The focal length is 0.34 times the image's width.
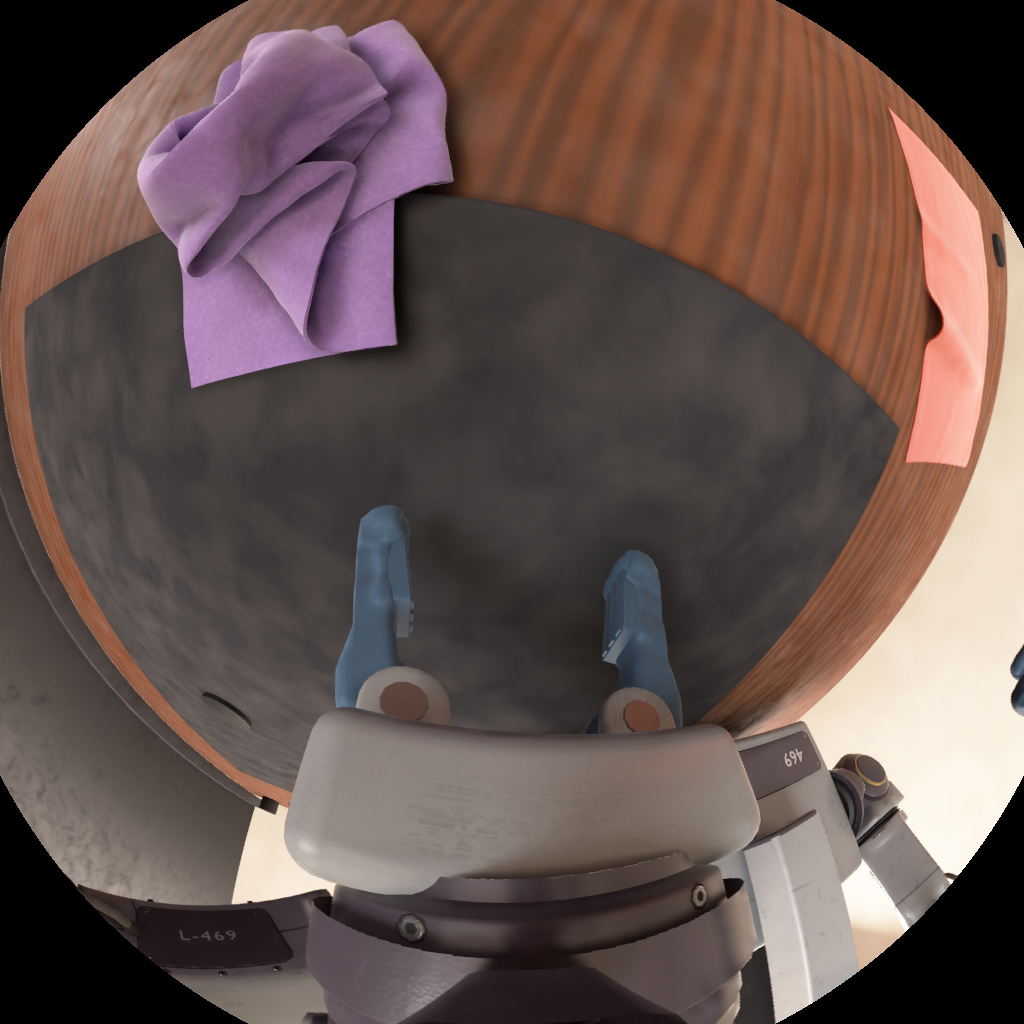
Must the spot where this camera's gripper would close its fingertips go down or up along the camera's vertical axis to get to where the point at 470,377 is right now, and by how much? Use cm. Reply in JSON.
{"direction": "up", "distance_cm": 5.9}

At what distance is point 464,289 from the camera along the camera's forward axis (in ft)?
0.31

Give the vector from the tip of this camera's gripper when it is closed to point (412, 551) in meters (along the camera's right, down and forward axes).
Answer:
(-0.043, 0.002, 0.020)

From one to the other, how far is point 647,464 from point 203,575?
0.25 m

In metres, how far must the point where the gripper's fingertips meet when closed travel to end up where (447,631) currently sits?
0.07

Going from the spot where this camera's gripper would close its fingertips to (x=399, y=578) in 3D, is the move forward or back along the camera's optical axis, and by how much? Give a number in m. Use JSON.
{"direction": "back", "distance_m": 0.036}

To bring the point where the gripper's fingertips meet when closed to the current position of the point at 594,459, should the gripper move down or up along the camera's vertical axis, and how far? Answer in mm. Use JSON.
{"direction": "up", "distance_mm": 34}

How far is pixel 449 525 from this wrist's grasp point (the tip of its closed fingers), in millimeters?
31

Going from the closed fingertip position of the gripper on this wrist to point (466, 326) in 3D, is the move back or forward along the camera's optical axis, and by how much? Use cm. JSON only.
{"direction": "back", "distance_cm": 2.2}

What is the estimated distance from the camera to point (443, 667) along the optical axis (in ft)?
0.60

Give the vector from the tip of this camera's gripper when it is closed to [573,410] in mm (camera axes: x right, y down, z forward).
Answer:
(21, -50, -7)

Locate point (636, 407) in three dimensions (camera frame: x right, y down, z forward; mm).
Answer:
(44, -37, 114)

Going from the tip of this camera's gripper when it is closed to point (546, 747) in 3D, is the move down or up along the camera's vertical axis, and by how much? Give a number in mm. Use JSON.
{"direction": "down", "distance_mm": 19}

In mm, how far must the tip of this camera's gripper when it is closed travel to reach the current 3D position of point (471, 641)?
76

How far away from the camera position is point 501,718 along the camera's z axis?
21.8 cm

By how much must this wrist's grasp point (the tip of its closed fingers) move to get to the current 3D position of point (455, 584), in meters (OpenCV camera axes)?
(-0.026, 0.018, 0.030)

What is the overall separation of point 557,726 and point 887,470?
0.993 feet

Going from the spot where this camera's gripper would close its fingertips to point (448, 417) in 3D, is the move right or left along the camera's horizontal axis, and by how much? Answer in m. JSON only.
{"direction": "left", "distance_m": 0.022}

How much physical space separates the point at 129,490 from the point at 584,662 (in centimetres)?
30.4

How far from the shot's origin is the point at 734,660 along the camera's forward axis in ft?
0.66
